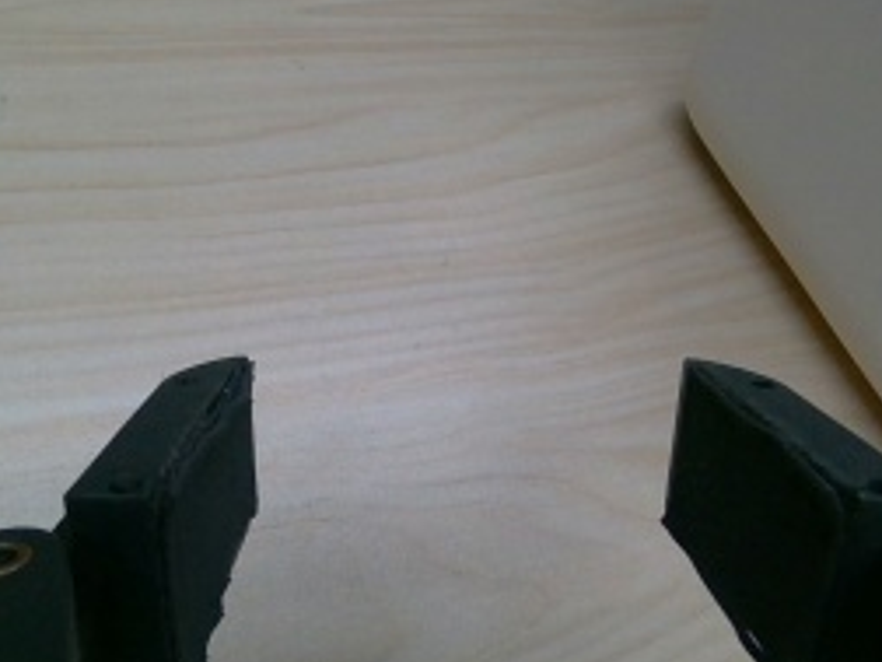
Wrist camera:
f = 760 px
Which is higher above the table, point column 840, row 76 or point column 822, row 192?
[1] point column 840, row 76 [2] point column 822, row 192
1

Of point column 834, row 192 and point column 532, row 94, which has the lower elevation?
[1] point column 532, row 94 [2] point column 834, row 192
1

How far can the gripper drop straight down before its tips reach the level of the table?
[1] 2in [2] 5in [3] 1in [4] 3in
1

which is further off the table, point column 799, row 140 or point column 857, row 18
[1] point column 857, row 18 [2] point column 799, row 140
1

